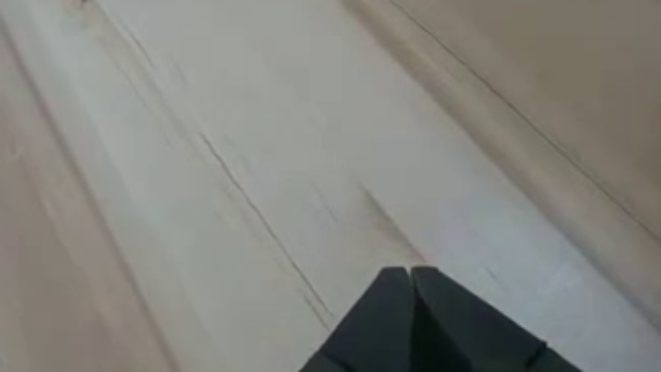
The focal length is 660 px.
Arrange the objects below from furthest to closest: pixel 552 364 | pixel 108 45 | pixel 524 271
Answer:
pixel 108 45 → pixel 524 271 → pixel 552 364

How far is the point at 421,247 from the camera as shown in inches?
5.16

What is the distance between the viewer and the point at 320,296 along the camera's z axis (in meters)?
0.13

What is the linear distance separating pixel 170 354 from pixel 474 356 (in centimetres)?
8.1

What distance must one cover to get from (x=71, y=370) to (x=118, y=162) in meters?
0.05

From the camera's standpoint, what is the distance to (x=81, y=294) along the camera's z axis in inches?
5.79

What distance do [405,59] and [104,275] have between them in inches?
3.32

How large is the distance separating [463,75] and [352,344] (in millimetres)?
88

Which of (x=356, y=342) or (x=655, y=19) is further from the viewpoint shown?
(x=655, y=19)

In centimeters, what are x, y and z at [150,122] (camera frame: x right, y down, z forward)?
(-4.5, -1.6, 16.4)

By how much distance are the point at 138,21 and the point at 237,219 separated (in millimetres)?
72

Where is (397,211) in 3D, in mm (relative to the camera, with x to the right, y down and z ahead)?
(14, 5, 136)

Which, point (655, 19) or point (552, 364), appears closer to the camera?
point (552, 364)

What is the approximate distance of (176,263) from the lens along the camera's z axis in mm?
144

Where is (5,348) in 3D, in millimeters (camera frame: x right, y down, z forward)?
(-72, 36, 146)

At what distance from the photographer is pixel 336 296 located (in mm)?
131

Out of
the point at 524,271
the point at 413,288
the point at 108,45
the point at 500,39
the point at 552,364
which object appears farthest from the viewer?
the point at 108,45

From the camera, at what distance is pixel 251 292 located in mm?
136

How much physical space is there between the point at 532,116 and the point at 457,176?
2.1cm

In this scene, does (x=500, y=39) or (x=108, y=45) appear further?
(x=108, y=45)

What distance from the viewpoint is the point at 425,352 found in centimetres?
8.6

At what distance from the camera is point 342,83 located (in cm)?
15.4

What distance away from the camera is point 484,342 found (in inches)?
2.99
